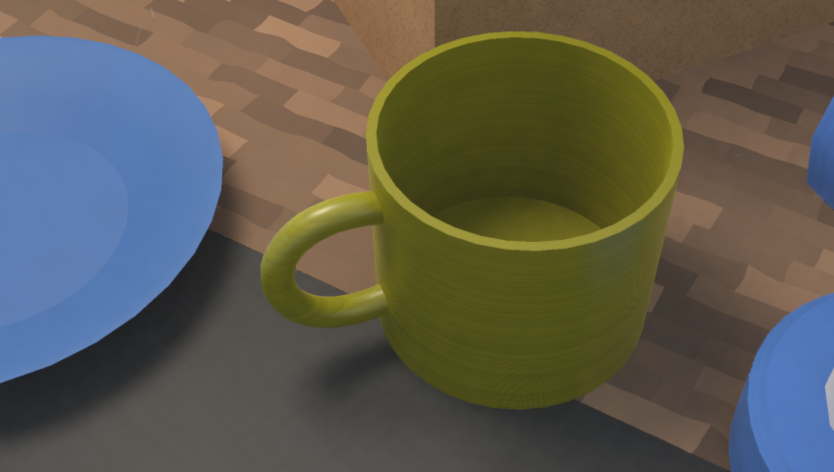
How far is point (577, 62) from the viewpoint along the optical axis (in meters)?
0.342

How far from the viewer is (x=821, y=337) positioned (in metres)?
0.314

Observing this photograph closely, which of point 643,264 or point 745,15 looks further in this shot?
point 745,15

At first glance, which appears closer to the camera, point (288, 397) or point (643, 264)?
point (643, 264)

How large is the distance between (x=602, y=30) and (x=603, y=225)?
77mm

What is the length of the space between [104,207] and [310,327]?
0.093 metres

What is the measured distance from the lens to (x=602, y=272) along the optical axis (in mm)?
297

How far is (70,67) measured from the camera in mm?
427

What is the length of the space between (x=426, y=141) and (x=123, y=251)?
0.369ft

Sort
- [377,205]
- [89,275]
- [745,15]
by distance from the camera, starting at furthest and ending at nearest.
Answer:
1. [745,15]
2. [89,275]
3. [377,205]

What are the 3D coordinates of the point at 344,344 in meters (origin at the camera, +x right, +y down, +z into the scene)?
(-0.024, 0.036, 0.358)

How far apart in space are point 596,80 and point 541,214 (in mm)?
63

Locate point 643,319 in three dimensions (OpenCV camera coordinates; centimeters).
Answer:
(7.2, 2.7, 34.9)

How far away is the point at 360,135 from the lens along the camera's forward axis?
423mm

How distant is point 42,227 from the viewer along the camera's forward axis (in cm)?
38.9

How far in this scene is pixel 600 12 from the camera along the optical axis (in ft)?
1.313

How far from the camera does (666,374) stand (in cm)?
34.9

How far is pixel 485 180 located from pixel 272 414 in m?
0.113

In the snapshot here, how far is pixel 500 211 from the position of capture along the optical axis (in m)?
0.390

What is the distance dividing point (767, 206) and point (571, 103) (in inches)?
3.64

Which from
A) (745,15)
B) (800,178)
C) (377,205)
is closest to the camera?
(377,205)

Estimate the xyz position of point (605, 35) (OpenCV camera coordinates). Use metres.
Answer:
(0.071, -0.075, 0.410)
